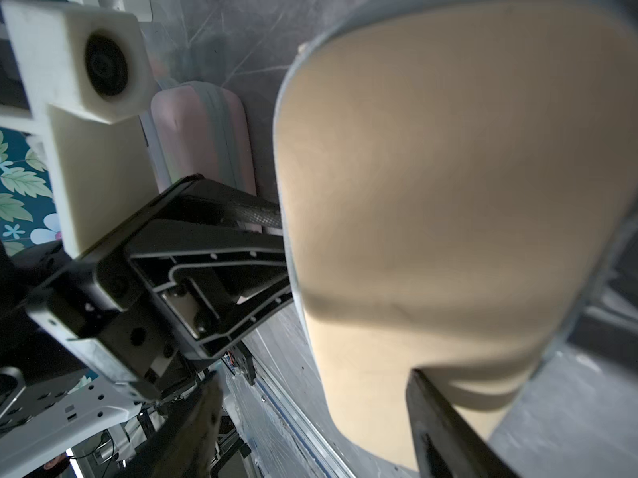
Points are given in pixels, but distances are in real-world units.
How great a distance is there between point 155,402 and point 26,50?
14.2 cm

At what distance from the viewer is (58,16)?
2.99 inches

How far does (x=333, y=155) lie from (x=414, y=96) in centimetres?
2.3

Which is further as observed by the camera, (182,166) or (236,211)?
(182,166)

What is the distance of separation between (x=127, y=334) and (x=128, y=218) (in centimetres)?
5.2

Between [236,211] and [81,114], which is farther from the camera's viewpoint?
[236,211]

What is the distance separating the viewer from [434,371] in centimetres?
9.4

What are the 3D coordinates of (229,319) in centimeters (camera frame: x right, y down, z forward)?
(-4.5, 3.7, 13.2)

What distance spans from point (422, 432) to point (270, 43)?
168 millimetres

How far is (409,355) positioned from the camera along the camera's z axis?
95 millimetres

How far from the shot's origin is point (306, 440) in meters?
0.33

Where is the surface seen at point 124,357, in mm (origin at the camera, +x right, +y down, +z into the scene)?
(-84, 48, 113)

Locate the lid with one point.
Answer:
[471, 186]

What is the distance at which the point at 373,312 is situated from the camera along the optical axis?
0.299ft

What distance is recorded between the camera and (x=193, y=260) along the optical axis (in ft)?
0.40

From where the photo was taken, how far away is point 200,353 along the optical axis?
0.13 m

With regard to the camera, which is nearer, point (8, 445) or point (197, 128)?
point (197, 128)

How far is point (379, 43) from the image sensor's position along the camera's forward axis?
0.190 ft
